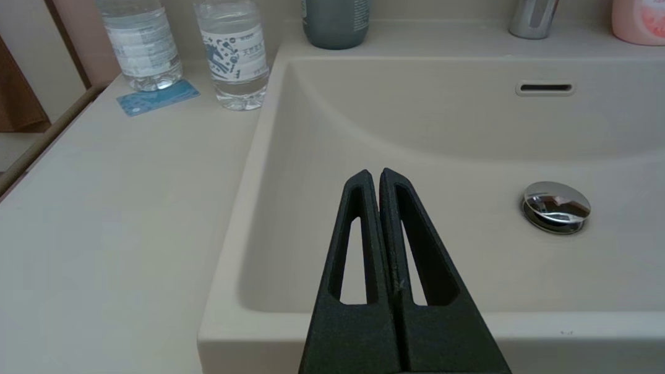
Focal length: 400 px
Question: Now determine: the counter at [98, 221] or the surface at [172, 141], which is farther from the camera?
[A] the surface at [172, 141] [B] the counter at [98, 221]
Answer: [A] the surface at [172, 141]

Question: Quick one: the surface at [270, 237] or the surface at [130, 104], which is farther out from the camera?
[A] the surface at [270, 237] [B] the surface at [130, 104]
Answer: [B] the surface at [130, 104]

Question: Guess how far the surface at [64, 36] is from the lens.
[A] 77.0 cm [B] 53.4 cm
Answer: [B] 53.4 cm

